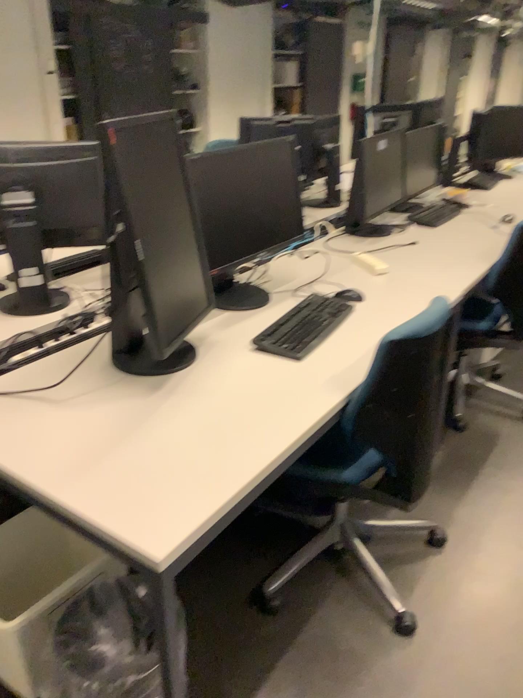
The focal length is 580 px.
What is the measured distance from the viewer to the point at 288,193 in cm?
208

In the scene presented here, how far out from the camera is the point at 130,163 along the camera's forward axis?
1341 millimetres

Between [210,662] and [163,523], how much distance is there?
2.54ft

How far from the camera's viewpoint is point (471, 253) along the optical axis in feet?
8.92

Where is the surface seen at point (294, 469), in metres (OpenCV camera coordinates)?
(0.10, 0.37, 1.69)

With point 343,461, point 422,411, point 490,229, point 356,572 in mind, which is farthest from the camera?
point 490,229

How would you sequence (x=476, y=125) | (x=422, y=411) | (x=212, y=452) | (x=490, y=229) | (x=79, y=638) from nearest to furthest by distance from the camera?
(x=212, y=452) < (x=79, y=638) < (x=422, y=411) < (x=490, y=229) < (x=476, y=125)

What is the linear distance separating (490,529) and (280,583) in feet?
2.68

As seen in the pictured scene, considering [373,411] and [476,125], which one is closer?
[373,411]

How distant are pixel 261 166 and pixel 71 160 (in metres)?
0.64

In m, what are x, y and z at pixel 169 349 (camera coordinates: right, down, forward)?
(-0.26, 0.02, 1.62)

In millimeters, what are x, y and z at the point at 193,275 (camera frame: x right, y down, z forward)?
(-201, -198, 1733)

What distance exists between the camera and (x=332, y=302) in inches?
80.9

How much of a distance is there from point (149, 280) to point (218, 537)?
3.19 feet

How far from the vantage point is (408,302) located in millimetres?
2102

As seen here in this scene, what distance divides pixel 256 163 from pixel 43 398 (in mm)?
1046

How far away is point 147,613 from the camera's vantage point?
139 cm

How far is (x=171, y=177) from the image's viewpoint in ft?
5.21

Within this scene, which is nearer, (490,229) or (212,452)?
(212,452)

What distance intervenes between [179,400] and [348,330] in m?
0.66

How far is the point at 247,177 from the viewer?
1937mm

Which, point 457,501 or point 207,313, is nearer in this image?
point 207,313

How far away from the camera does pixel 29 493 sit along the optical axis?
114cm
